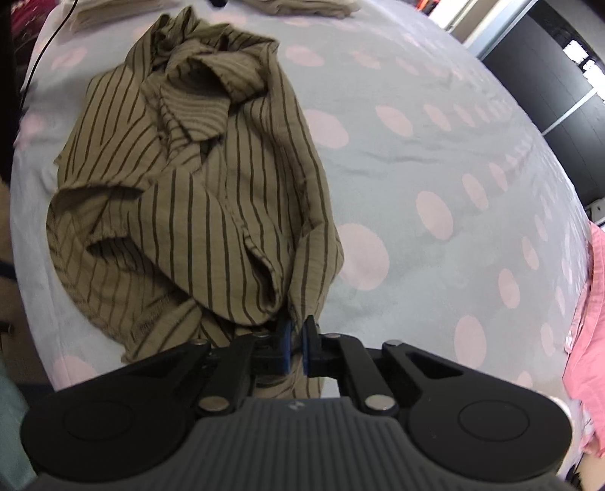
Q: The spot at pixel column 293, row 121 is how far from the camera? Give it in centimetres.
A: about 21.3 centimetres
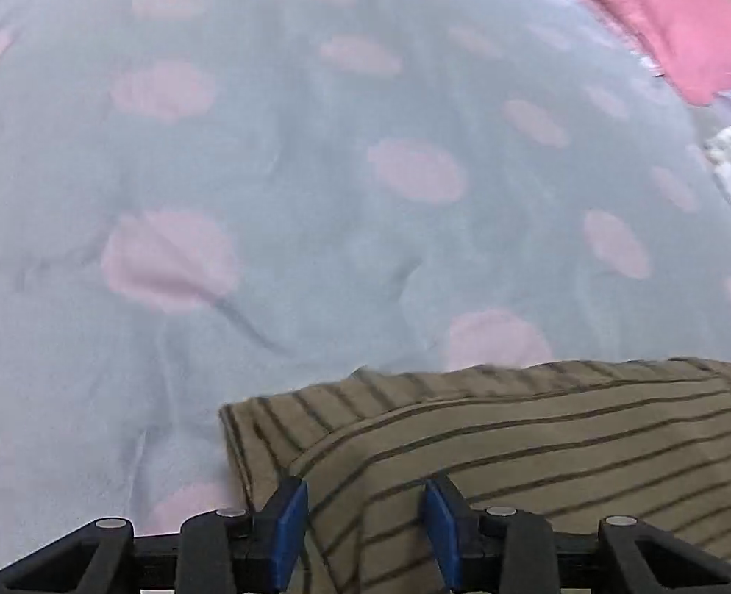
Q: The spot at pixel column 330, row 252 is how far from the camera? Give it in centimetres.
A: about 29.5 centimetres
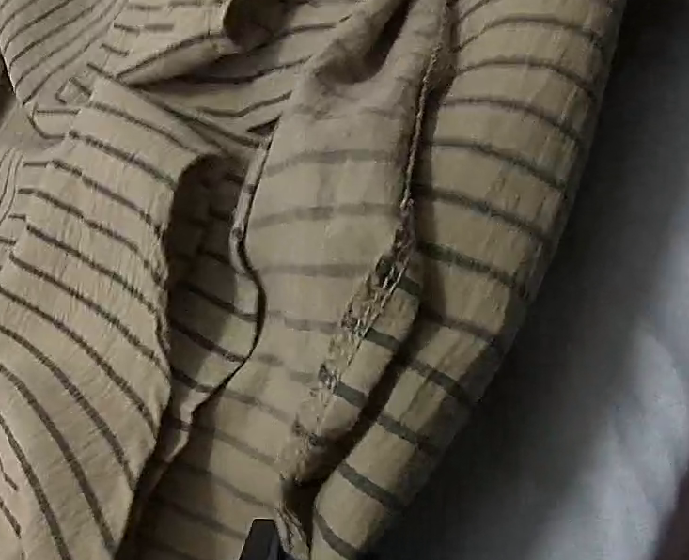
Q: The spot at pixel column 456, row 297 is how far from the camera? Give it in centimetres.
A: about 12.3 centimetres
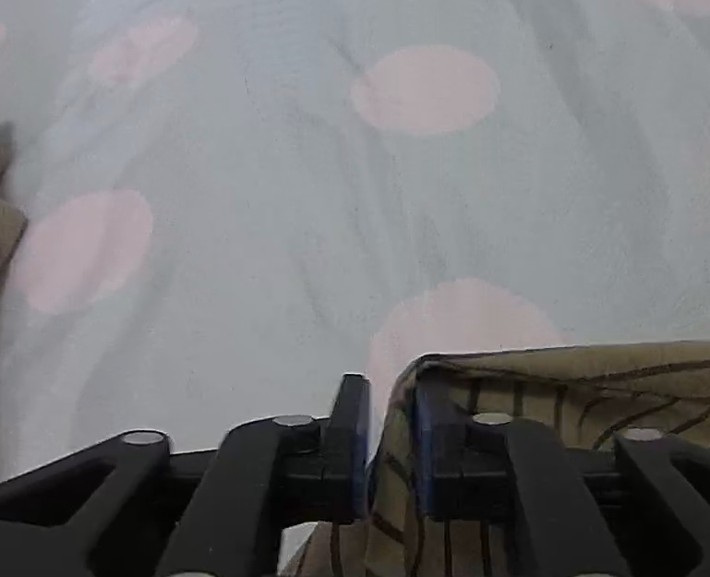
Q: The spot at pixel column 73, row 97 is how far from the camera? Give it in centimetres.
A: about 36.3 centimetres
